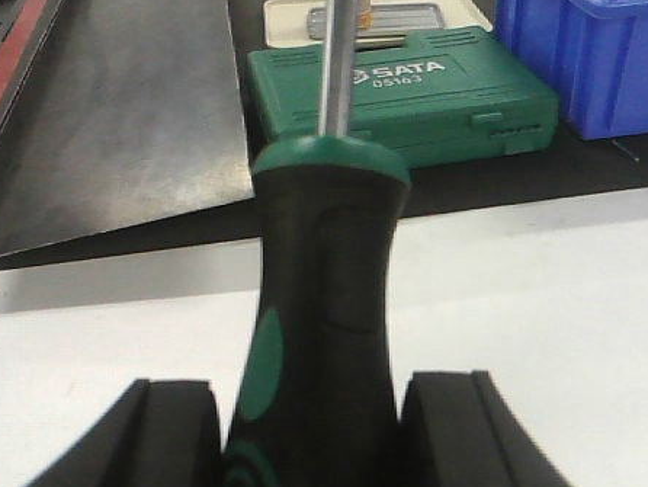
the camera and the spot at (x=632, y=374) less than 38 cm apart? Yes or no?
no
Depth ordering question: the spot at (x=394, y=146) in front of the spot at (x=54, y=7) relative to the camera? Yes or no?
yes
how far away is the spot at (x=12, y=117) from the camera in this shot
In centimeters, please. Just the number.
93.7
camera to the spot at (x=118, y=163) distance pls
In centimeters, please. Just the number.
83.8
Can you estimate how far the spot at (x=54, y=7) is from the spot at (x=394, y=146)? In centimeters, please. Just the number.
81.7
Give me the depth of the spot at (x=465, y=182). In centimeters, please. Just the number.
85.2
